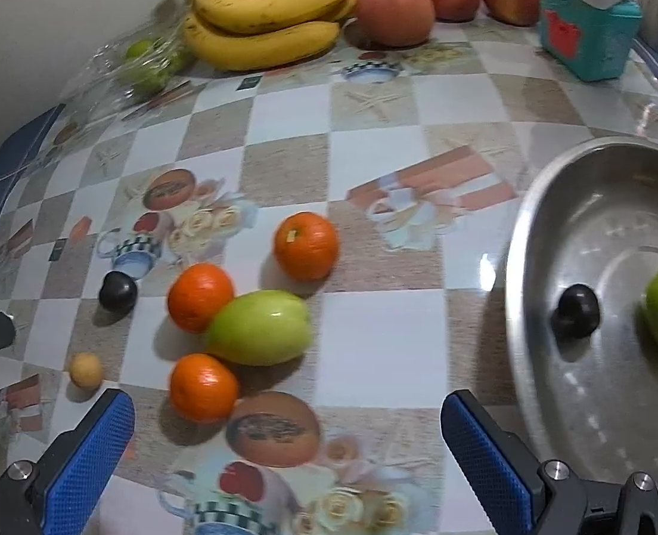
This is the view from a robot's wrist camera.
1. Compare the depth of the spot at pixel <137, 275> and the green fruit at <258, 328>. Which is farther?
The spot at pixel <137, 275>.
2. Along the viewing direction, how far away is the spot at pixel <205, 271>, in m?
About 0.186 meters from the camera.
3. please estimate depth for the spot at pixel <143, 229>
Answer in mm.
257 millimeters or so.
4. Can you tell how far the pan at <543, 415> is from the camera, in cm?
12.7 centimeters, roughly.
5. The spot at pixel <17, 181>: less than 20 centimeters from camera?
no
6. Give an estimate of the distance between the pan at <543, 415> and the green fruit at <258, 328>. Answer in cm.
Around 13.5 centimeters, point to point.
